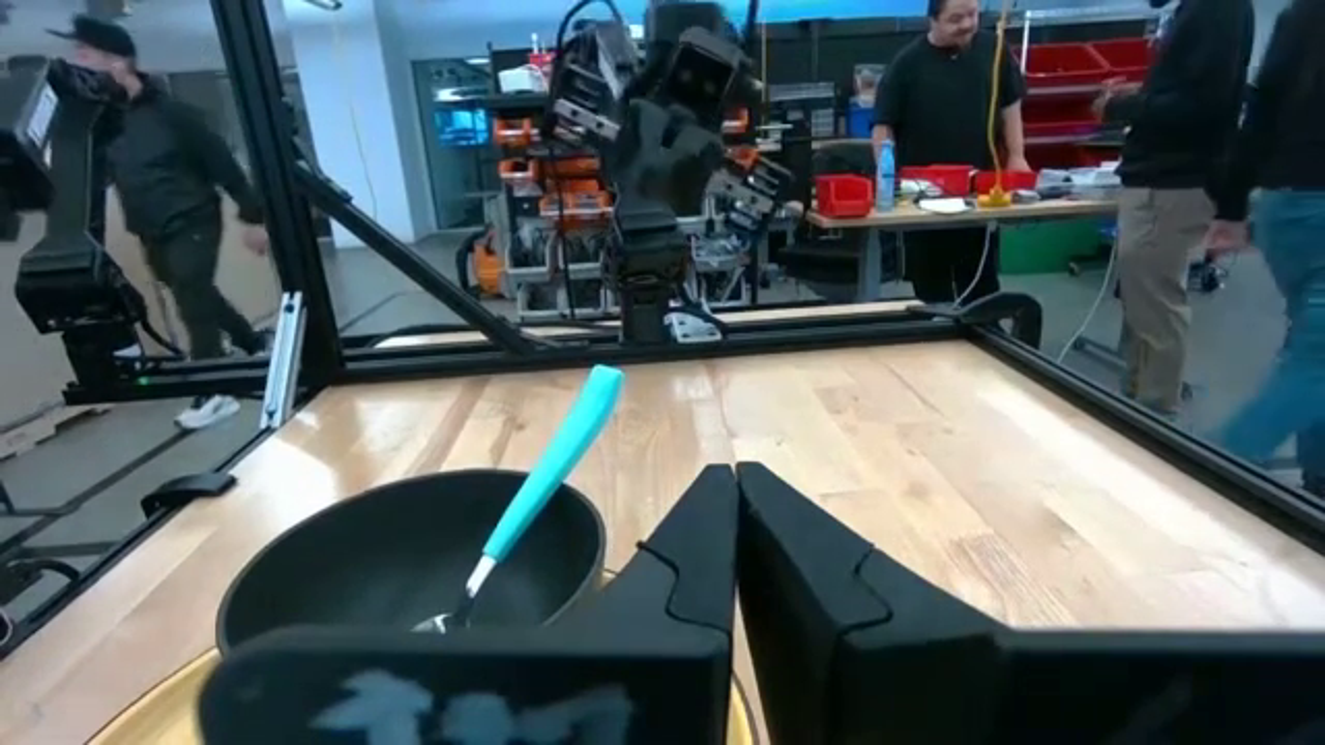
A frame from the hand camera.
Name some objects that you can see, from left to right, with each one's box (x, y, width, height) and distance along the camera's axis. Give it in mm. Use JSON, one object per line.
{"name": "black bowl", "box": [217, 470, 388, 182], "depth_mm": 325}
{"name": "turquoise handled spoon", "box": [414, 366, 209, 267], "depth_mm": 329}
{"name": "red plastic bin", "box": [816, 174, 58, 43], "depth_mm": 2377}
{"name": "blue water bottle", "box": [876, 141, 20, 72], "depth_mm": 2440}
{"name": "red plastic bin", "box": [901, 166, 74, 31], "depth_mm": 2545}
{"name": "red plastic bin", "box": [975, 172, 64, 23], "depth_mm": 2521}
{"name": "green box", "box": [1000, 217, 108, 58], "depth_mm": 4111}
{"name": "red plastic bin", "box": [1023, 97, 76, 48], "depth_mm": 4078}
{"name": "red plastic bin", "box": [1025, 43, 89, 48], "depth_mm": 4066}
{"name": "red plastic bin", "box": [1027, 143, 89, 27], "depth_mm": 3822}

